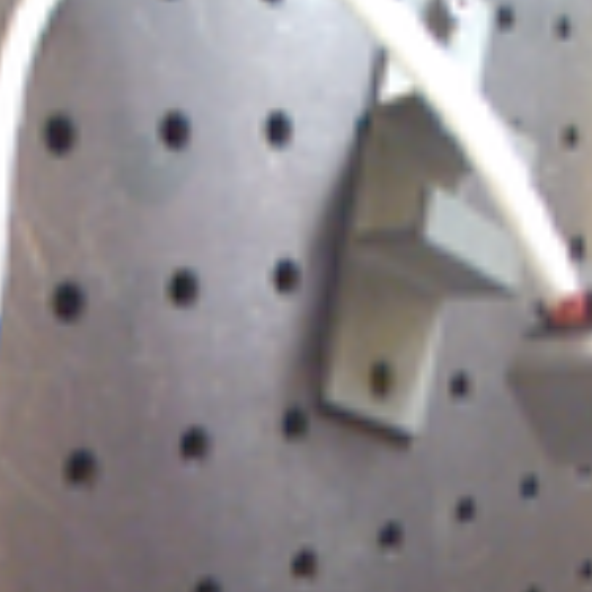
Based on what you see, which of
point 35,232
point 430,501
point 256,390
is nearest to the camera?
point 35,232

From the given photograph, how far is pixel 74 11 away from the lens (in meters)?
0.156

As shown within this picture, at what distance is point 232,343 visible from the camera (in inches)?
6.82

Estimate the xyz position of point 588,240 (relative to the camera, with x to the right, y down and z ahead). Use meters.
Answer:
(0.085, -0.013, 0.231)

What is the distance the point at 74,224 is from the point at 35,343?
0.019 meters

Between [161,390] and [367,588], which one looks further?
[367,588]

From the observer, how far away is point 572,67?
0.750 feet

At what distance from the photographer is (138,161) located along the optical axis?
0.163 metres

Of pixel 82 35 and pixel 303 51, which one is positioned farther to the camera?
pixel 303 51

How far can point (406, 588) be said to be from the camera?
0.196 meters

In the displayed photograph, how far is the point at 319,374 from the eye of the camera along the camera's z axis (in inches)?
7.24

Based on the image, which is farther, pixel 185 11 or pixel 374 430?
pixel 374 430

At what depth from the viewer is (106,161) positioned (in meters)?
0.159

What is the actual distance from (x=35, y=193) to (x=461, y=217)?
0.085 metres

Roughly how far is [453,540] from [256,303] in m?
0.071

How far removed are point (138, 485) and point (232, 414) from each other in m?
0.023

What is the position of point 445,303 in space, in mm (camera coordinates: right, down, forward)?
(37, 1, 204)

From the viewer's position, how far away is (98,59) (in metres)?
0.158

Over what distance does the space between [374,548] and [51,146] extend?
4.01 inches

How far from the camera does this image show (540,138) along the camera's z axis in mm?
221

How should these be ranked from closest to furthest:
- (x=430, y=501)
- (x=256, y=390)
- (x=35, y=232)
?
(x=35, y=232), (x=256, y=390), (x=430, y=501)

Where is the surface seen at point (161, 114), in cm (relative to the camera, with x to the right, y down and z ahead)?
(-2.7, -2.8, 16.5)
